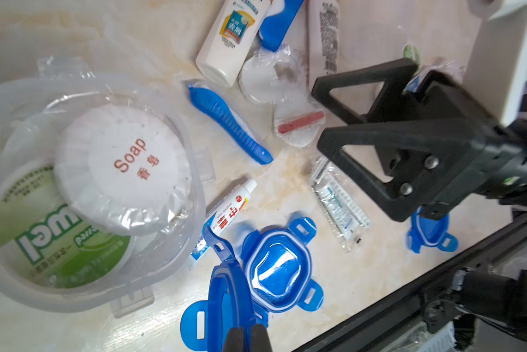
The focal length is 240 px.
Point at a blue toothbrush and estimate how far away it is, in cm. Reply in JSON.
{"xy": [207, 100], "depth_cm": 23.0}
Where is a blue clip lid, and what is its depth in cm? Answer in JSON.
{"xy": [429, 233], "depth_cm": 38.8}
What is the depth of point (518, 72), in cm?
13.2
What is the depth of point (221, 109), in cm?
23.5
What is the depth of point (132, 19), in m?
0.217
